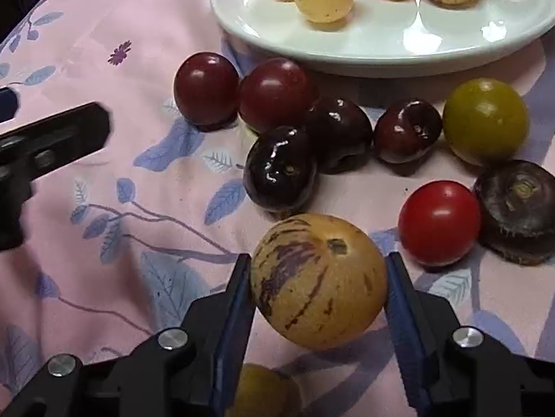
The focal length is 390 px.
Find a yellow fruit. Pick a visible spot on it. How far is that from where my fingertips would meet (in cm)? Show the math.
Where the fingertips would meet: pixel (325, 273), depth ~ 12.9 cm
Yellow fruit: pixel (318, 276), depth ~ 10.3 cm
Forward = object depth - fingertip depth = 10.3 - 12.9 = -2.6 cm
Right of the fingertips ~ -0.2 cm
Down from the fingertips ~ -0.7 cm
Straight-line distance = sqrt(forward**2 + right**2 + down**2) = sqrt((-2.6)**2 + (-0.2)**2 + (-0.7)**2) = 2.7 cm
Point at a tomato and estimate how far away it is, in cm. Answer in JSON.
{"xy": [439, 219], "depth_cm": 13.3}
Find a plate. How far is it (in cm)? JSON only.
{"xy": [389, 37], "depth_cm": 23.2}
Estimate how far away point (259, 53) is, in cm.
24.6
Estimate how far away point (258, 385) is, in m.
0.121
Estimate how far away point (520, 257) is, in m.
0.136
